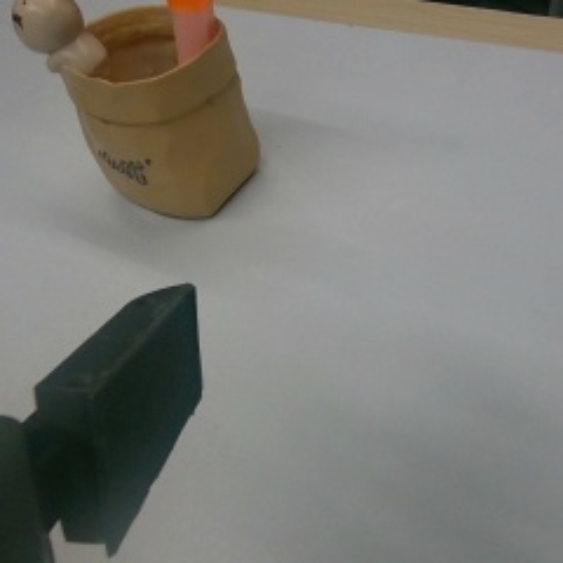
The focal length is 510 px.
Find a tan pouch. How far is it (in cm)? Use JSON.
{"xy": [165, 125], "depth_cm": 21.4}
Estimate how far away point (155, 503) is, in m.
0.172
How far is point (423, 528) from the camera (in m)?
0.159
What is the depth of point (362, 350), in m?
0.201
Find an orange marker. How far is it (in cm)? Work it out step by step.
Pixel: (193, 26)
Edges: (175, 32), (214, 25)
Size in pixels = √((214 − 175)² + (32 − 25)²) = 40 px
Real size ≈ 1.6 cm
Distance = focal length × real size ÷ size in pixels = 510 × 1.6 ÷ 40 = 20.4 cm
